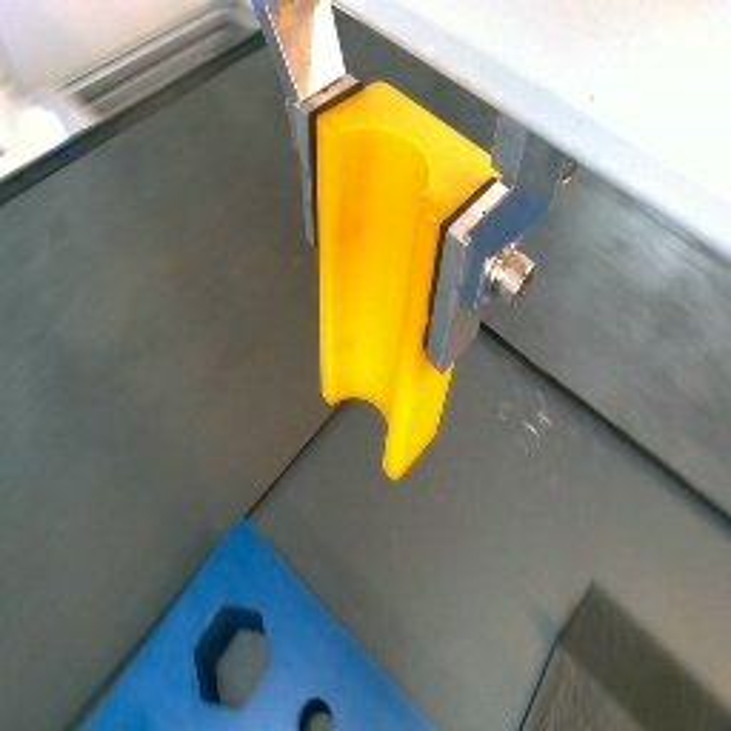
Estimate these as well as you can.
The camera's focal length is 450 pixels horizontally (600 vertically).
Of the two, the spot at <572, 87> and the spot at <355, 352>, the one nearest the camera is the spot at <572, 87>.
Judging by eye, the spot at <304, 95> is 0.128 m from the camera.
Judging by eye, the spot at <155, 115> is 0.292 m from the camera.
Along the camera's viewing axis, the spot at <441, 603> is 0.311 m out.
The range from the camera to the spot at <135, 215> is 0.286 m.
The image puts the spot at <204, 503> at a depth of 0.313 m.
